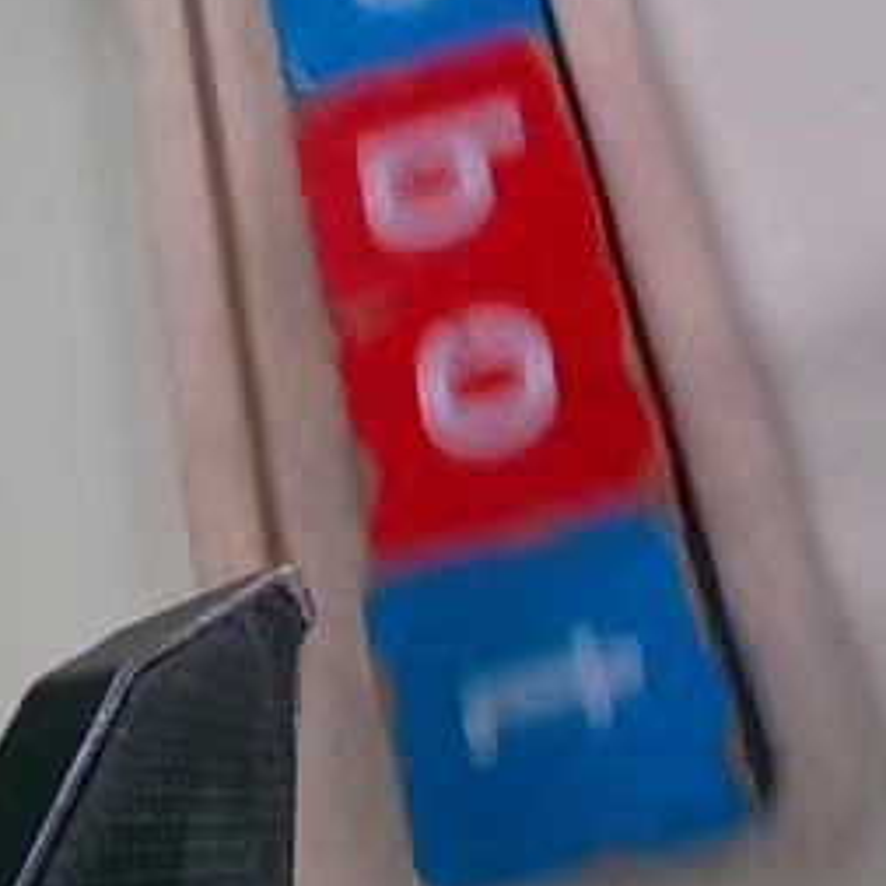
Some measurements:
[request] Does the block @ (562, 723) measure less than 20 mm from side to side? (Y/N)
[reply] N.
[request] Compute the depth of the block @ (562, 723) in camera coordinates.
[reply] That's 125 mm.
